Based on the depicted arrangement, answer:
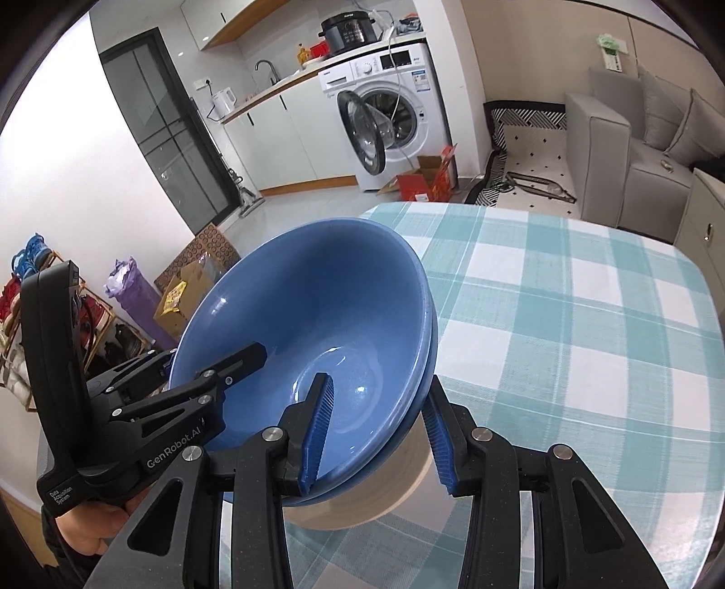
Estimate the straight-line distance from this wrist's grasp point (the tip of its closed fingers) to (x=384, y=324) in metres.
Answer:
0.047

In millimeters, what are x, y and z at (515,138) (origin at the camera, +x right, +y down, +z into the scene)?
(904, -1136, 1370)

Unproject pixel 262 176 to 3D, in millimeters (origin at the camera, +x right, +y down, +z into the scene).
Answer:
(-992, -1198, 2069)

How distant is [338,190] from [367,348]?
1890mm

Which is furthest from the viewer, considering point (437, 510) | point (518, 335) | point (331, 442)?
point (518, 335)

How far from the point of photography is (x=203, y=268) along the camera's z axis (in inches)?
49.01

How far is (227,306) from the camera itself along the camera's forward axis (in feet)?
0.603

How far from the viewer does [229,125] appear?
169.0cm

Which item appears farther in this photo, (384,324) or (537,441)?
(537,441)

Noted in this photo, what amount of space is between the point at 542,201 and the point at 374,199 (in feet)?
3.122

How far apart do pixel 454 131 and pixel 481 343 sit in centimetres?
128.2

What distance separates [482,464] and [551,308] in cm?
29.4

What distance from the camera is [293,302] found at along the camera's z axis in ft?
0.648

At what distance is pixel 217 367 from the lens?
0.478 ft

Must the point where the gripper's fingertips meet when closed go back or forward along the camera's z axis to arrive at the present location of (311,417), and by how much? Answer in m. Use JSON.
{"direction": "back", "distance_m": 0.044}

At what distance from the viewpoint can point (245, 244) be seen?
5.694ft

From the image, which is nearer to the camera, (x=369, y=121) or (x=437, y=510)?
(x=437, y=510)

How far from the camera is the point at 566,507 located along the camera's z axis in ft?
0.140

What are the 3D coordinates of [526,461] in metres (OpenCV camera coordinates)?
(0.045, 0.044, 0.066)

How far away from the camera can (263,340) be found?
0.638 feet

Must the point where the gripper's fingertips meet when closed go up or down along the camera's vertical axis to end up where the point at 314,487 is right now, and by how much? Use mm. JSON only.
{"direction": "down", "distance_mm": 22}

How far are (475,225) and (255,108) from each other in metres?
2.012

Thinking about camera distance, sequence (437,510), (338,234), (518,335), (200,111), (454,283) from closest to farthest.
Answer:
(338,234)
(437,510)
(518,335)
(454,283)
(200,111)

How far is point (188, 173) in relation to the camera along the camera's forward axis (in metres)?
1.656

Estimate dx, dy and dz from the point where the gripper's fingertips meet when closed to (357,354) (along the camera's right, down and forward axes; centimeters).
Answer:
(-1.3, -1.0, 4.9)

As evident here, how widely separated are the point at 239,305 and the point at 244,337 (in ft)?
0.079

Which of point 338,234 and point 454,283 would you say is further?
point 454,283
